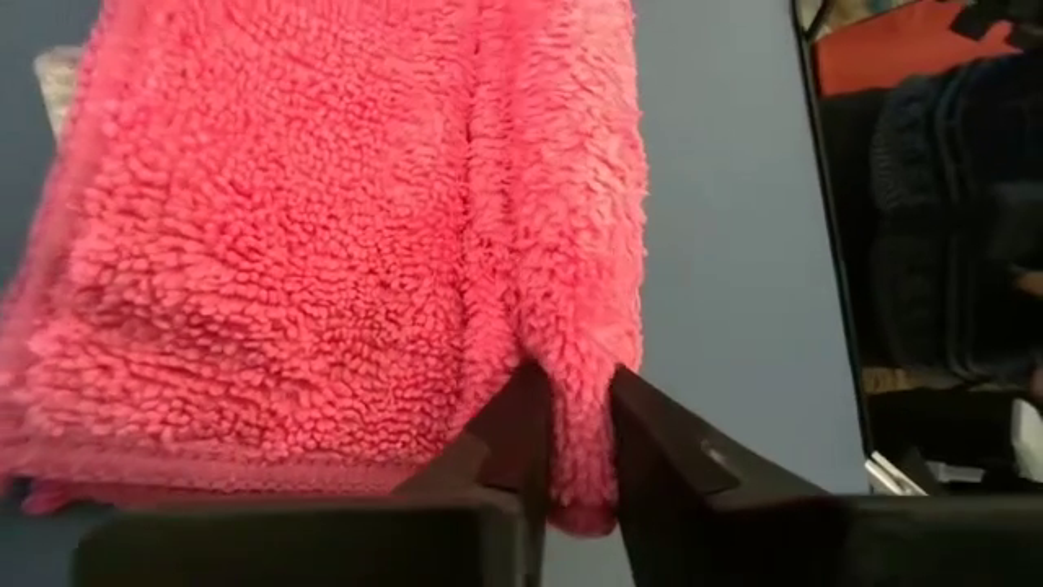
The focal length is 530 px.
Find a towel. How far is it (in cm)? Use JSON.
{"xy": [574, 367], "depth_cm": 9.6}
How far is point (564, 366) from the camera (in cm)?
9.7
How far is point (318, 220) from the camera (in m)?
0.12
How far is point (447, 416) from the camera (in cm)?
11.9
